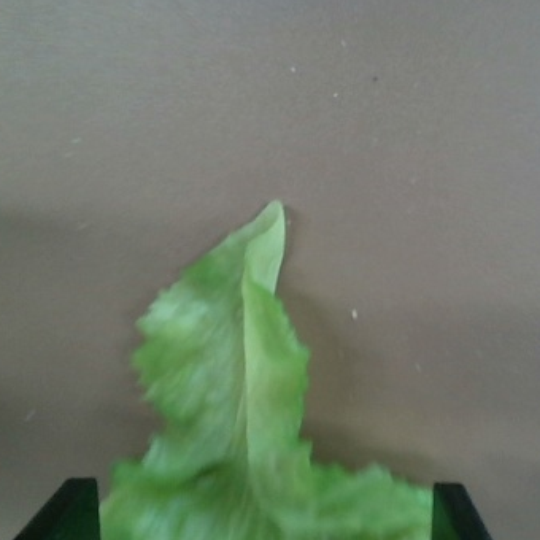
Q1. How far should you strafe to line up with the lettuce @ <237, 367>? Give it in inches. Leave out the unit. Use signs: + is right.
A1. -0.5

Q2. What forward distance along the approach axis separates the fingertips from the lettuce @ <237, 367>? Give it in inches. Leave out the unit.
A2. 1.2

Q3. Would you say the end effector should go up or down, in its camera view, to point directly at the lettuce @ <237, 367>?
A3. up

